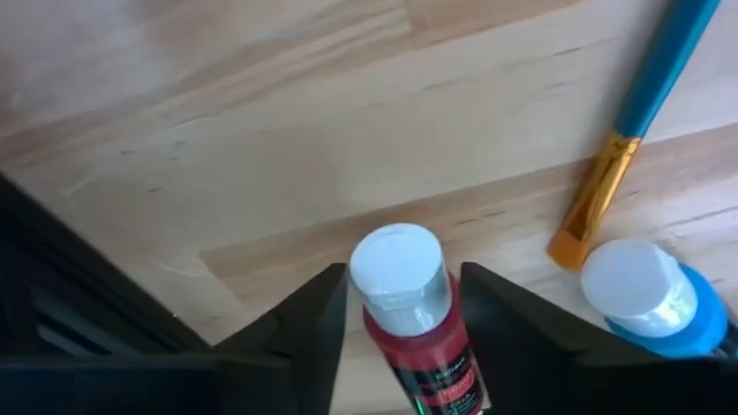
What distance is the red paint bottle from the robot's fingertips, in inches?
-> 0.4 inches.
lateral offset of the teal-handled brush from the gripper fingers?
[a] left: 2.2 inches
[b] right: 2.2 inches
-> b
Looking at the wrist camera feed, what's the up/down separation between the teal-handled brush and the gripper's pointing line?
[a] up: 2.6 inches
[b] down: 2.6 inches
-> a
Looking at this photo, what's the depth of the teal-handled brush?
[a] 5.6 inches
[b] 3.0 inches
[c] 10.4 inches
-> b
